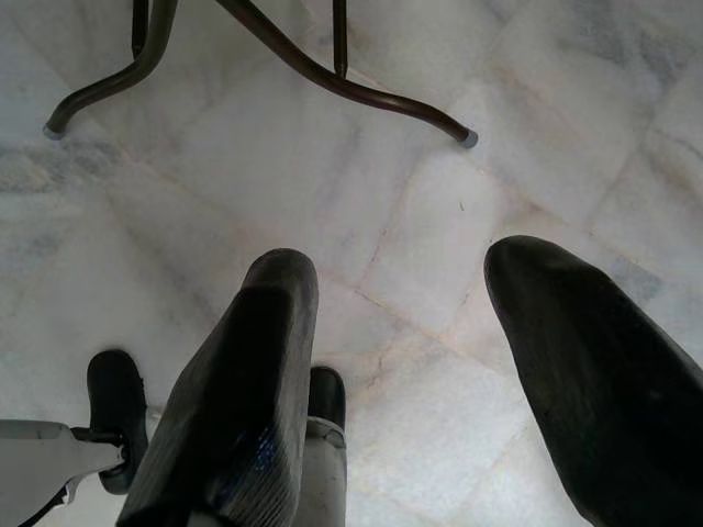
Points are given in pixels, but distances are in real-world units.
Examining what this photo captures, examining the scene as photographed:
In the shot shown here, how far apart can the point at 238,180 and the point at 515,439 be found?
550 millimetres

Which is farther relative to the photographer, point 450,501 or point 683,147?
point 683,147

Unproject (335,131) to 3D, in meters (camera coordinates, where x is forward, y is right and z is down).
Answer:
(0.674, -0.023, -0.197)

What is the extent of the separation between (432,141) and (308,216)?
0.222 meters

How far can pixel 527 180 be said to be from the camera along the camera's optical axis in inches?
26.57

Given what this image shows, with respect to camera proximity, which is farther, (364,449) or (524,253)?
(364,449)

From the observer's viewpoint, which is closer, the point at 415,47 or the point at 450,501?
the point at 450,501

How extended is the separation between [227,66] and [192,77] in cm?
5.6

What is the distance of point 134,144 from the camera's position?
2.184 ft

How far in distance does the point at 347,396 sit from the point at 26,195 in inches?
21.99

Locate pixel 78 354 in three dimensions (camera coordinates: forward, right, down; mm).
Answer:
(633, -390, 134)

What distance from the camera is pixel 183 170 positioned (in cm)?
66.2

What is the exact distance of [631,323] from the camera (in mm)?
64

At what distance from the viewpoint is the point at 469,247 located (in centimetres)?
65.8

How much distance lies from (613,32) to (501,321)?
825mm

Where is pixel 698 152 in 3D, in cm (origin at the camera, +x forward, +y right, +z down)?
(69.0, 54.3, -17.0)

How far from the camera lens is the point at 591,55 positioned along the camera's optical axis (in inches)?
27.81

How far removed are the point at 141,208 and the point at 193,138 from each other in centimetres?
13.0

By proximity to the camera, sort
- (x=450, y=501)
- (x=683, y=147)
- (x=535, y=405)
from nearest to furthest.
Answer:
1. (x=535, y=405)
2. (x=450, y=501)
3. (x=683, y=147)

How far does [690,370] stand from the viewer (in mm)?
59

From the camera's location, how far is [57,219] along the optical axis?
2.142ft

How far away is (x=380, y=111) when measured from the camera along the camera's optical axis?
0.680 meters

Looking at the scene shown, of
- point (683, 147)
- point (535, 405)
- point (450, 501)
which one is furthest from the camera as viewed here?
point (683, 147)
